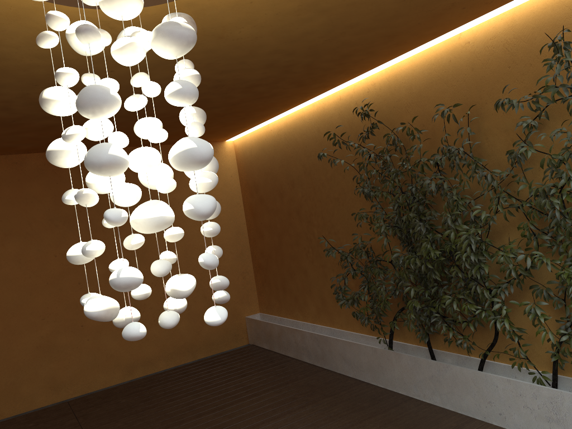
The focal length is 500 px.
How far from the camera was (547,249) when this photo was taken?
3466 mm

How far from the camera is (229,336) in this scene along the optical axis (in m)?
7.12

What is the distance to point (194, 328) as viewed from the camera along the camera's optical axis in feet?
22.5

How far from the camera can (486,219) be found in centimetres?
338

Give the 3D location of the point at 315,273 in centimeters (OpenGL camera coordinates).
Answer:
(35, -71, -599)

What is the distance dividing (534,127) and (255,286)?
193 inches

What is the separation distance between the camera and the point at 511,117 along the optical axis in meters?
3.56

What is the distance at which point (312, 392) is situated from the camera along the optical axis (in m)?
4.94

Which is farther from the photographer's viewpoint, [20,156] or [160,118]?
[20,156]

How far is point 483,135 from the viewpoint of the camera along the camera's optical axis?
3.77 m

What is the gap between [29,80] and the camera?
134 inches

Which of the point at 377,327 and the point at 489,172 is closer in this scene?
the point at 489,172

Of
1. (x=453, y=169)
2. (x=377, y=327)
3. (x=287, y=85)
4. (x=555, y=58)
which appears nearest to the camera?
(x=555, y=58)

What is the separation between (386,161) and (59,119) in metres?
3.06

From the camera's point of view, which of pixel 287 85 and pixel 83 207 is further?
pixel 83 207

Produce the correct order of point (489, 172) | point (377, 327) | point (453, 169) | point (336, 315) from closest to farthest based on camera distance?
point (489, 172) < point (453, 169) < point (377, 327) < point (336, 315)

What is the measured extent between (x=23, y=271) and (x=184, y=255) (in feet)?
6.45

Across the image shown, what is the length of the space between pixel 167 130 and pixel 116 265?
408cm

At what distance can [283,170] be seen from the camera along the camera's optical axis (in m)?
6.29

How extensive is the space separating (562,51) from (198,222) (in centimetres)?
500

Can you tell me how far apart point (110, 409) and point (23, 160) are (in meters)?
3.07

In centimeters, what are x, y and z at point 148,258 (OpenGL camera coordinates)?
(-183, -59, -661)

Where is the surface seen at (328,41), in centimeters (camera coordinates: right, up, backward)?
(31, 124, -354)
